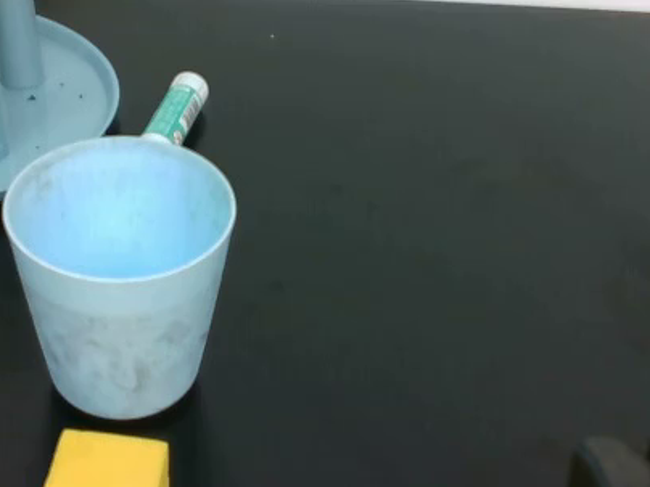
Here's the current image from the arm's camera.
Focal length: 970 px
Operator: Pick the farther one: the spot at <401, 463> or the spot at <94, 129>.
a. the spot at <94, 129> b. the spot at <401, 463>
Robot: a.
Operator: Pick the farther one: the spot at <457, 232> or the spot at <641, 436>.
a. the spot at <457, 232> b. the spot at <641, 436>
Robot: a.
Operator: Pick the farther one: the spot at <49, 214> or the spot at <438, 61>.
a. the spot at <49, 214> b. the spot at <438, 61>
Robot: b.
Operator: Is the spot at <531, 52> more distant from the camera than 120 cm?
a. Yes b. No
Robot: b.
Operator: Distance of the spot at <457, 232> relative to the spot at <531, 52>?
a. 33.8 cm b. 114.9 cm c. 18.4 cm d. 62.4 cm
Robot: c.
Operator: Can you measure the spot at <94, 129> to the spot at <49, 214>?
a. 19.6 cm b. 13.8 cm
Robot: b.
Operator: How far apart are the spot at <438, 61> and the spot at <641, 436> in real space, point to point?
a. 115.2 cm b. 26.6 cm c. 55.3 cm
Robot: b.
